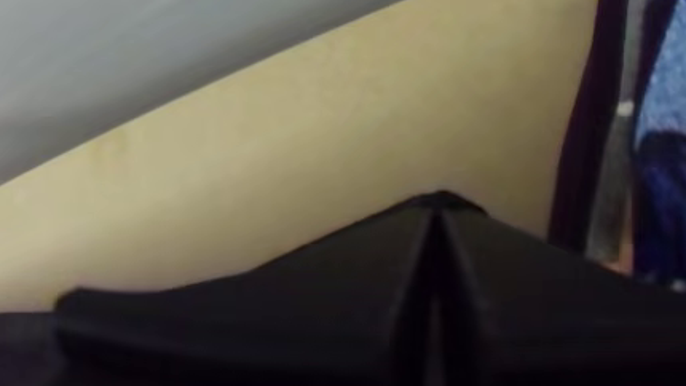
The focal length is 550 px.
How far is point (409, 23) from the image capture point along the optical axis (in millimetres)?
268

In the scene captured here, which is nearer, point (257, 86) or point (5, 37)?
point (257, 86)

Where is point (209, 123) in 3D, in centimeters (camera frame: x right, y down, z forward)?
(-8.0, -3.8, 31.8)

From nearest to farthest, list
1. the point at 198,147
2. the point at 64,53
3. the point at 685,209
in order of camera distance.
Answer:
the point at 685,209 → the point at 198,147 → the point at 64,53

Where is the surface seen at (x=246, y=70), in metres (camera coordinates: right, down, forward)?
(-0.057, -0.069, 0.310)

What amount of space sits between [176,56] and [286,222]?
307mm

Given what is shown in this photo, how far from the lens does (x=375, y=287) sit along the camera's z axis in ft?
0.20

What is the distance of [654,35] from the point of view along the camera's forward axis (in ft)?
0.24

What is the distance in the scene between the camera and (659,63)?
0.07 meters

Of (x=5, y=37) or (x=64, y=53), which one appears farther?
(x=64, y=53)

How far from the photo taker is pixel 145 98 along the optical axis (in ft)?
1.95

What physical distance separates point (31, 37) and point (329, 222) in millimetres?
354

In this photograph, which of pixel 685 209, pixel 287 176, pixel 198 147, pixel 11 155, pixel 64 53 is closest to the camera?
pixel 685 209

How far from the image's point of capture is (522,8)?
24.3cm

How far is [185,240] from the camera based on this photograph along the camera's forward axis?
0.32 m

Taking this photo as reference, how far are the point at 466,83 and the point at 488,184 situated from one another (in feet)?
0.16

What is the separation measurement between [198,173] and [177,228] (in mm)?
37

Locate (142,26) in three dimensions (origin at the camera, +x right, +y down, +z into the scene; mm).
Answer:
(-186, -141, 460)

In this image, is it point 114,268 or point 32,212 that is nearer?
point 114,268

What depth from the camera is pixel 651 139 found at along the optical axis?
7.4 cm

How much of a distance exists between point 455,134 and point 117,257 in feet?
0.77

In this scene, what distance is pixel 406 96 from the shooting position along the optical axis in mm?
266

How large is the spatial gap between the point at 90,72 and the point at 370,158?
1.253 ft
